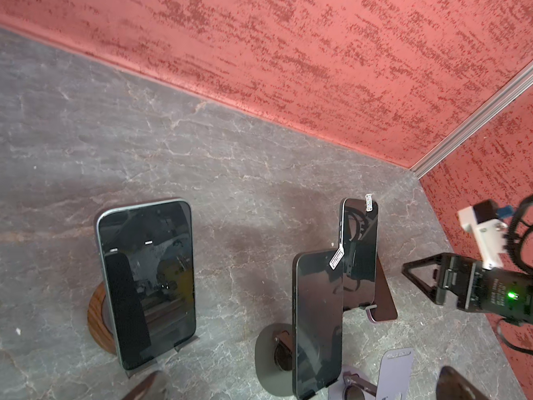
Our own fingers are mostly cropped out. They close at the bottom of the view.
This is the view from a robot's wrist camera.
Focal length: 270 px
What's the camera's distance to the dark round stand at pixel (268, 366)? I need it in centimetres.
34.1 cm
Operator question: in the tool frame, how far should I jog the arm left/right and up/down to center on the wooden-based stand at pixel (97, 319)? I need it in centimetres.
left: 19.9 cm, down: 10.6 cm
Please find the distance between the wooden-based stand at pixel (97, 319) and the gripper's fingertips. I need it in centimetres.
26.6 cm
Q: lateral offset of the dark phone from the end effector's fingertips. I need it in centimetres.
left: 13.0 cm
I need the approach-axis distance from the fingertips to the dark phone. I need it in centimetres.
12.8 cm
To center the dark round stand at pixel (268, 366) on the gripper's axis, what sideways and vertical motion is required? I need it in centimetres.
left: 4.0 cm, down: 20.9 cm
